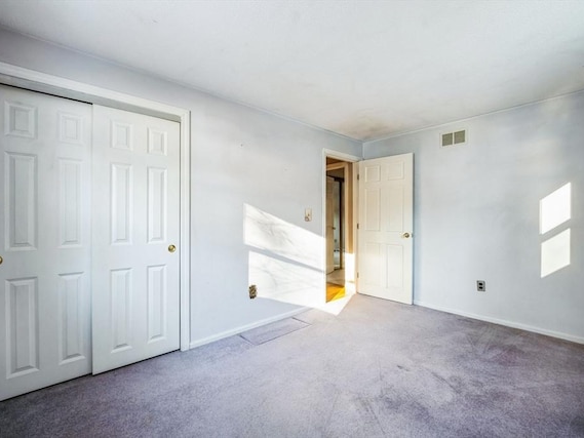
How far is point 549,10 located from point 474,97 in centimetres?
128

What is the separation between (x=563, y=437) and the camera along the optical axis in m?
1.63

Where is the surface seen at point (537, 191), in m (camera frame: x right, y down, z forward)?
(2.54, -0.29, 3.09)

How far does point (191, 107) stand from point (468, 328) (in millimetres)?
3586

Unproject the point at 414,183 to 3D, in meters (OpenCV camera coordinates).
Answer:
(1.66, -0.49, 4.05)

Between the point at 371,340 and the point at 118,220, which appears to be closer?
the point at 118,220

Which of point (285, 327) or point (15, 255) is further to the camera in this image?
point (285, 327)

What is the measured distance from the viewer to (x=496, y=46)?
6.79ft

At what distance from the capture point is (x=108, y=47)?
2.09 m

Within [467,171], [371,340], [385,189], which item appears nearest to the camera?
[371,340]

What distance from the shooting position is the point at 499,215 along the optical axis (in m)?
3.33

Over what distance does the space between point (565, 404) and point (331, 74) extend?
285 cm

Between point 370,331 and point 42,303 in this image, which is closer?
point 42,303

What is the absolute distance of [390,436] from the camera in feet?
5.37

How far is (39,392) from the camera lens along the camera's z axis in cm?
202

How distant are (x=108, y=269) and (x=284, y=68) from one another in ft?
6.89

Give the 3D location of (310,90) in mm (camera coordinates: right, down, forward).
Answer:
(174, -1204, 2795)

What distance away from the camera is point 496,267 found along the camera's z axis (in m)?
3.36

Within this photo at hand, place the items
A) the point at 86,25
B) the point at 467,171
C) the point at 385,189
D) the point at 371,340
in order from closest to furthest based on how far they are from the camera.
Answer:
the point at 86,25
the point at 371,340
the point at 467,171
the point at 385,189

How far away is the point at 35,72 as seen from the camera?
198 cm

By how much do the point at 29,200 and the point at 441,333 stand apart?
3707 millimetres

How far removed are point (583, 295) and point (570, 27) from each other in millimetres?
2383

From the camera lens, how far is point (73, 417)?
177 cm
